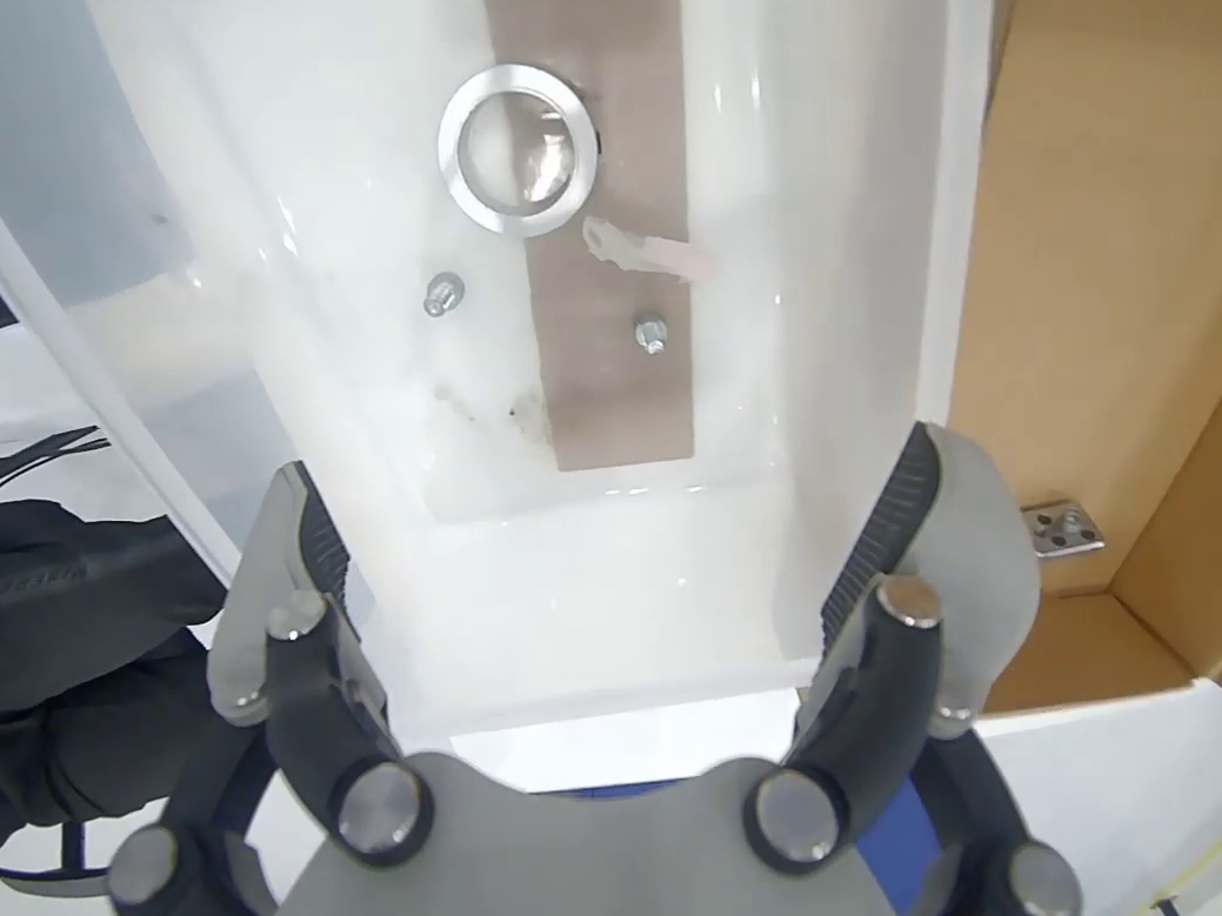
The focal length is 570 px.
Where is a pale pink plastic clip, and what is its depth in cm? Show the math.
Pixel: (649, 251)
Edges: (583, 236), (711, 271)
Apparent span = √((711 - 583)² + (271 - 236)²) = 133 px
Actual span ≈ 4.9 cm
Depth = focal length × actual span / apparent span = 570 × 4.9 / 133 = 21.0 cm
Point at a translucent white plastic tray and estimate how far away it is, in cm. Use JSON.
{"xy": [339, 225], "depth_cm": 19.4}
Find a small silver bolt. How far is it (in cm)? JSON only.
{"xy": [443, 293], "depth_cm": 20.8}
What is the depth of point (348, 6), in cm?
16.0
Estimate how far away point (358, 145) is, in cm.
18.0
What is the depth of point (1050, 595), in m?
0.319
